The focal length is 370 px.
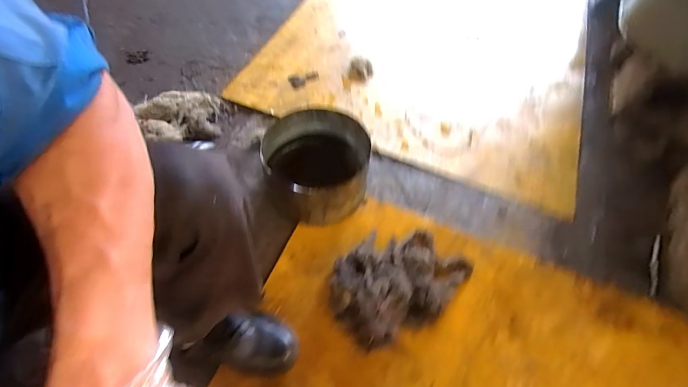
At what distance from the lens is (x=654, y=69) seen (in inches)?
39.16

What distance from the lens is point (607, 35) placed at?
1.25 metres

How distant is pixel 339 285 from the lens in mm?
742

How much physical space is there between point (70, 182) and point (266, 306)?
1.820ft

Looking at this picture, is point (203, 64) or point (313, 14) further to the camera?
point (313, 14)

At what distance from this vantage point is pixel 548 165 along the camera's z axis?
38.50 inches

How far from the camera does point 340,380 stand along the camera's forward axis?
69.5 cm

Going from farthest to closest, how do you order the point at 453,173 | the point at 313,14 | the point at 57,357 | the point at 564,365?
the point at 313,14, the point at 453,173, the point at 564,365, the point at 57,357

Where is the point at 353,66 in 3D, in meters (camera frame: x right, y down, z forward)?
(0.029, -0.388, 1.103)

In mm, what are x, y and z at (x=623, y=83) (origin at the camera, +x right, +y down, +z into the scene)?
(800, -316, 1070)

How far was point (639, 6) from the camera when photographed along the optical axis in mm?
1041

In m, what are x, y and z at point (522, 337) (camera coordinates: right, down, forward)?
(0.354, 0.286, 0.750)

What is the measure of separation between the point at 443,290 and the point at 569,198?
44.3 centimetres

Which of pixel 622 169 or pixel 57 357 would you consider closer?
pixel 57 357

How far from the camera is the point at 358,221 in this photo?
0.85 meters

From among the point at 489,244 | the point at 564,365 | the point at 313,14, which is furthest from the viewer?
the point at 313,14

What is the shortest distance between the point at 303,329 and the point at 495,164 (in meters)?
0.64

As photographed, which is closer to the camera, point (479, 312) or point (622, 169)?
point (479, 312)

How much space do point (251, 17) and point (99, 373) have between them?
124.3 cm

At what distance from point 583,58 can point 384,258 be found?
1026mm

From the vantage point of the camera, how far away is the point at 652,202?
91.6 centimetres

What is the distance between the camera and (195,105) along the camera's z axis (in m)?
0.95

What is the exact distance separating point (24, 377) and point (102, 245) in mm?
459
